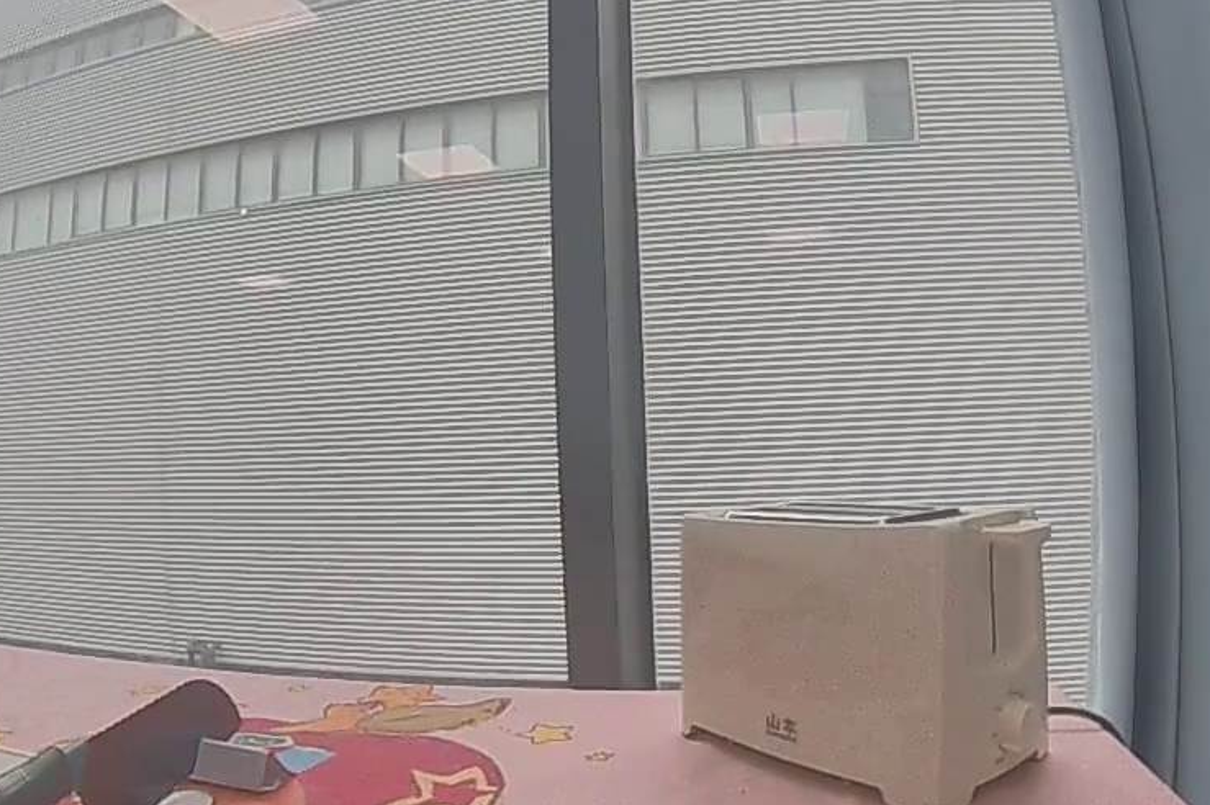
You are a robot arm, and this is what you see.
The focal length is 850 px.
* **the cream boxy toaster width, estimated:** 15.9cm
